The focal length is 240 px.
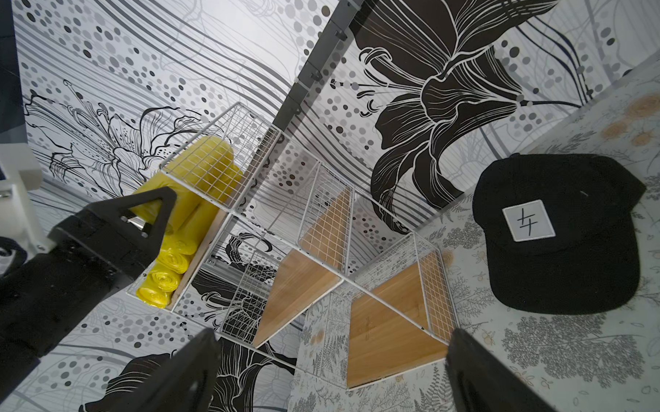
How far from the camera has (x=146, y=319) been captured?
0.693 m

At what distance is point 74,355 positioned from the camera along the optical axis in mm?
581

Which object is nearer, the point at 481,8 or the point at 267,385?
the point at 481,8

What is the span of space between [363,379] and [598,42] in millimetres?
699

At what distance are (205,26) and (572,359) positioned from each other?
710 mm

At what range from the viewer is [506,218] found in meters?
0.359

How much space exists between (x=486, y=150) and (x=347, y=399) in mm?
587

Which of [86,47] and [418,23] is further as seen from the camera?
[86,47]

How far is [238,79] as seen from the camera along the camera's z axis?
0.493 metres

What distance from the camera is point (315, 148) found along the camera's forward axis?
0.568 m

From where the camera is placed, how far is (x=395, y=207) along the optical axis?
63.3cm

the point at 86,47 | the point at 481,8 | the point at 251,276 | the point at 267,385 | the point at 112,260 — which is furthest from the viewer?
the point at 251,276

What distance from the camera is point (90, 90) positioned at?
54.2 cm

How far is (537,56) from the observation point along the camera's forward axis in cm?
40.6

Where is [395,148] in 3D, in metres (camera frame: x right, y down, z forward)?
(0.147, -0.119, 0.543)

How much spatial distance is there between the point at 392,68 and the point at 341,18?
12.6 cm

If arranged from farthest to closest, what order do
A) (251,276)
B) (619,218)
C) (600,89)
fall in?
(251,276) > (600,89) > (619,218)

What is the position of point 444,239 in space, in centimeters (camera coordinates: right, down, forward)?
(24.9, 6.8, 52.9)

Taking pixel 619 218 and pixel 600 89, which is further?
pixel 600 89

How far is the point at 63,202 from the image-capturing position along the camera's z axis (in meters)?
0.720

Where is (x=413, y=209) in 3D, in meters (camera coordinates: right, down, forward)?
(0.215, 0.008, 0.626)

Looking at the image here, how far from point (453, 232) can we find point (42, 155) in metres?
1.068

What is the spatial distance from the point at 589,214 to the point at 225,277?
0.929m
